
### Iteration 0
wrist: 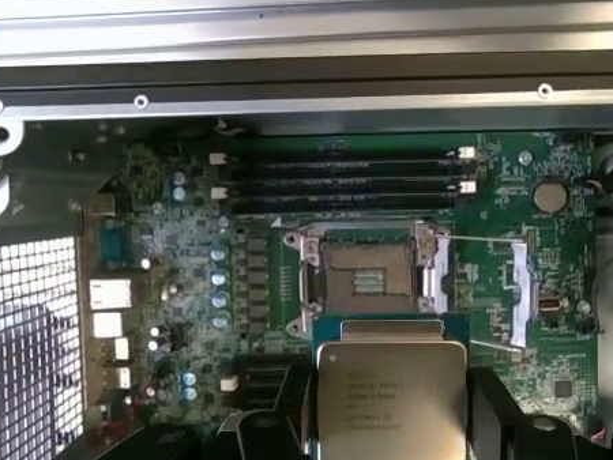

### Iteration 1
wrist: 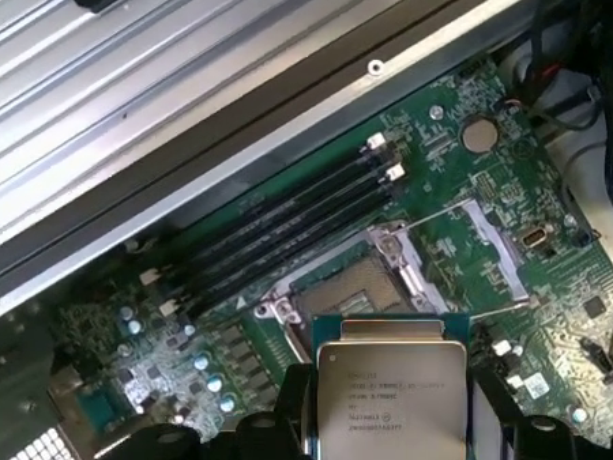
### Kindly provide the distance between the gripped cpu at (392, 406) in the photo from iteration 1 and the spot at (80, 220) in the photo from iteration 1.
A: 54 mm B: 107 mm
B

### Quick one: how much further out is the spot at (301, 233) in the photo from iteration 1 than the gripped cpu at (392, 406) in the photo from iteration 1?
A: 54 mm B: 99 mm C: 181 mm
C

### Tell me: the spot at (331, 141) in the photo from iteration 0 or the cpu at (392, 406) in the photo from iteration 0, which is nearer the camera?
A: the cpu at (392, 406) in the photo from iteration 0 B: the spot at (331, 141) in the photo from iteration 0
A

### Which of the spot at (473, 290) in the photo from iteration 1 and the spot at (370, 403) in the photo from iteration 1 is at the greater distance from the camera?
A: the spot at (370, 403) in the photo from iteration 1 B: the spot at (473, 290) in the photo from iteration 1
B

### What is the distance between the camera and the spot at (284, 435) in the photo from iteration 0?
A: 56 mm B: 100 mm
B

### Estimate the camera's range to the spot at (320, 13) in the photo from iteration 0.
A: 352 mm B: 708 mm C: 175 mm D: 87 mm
A

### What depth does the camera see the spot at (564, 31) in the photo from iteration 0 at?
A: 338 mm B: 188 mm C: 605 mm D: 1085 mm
A

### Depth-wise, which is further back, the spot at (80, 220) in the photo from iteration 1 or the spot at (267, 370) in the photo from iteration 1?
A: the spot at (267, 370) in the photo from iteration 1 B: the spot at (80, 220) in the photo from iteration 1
A

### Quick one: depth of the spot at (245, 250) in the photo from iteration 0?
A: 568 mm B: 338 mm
B

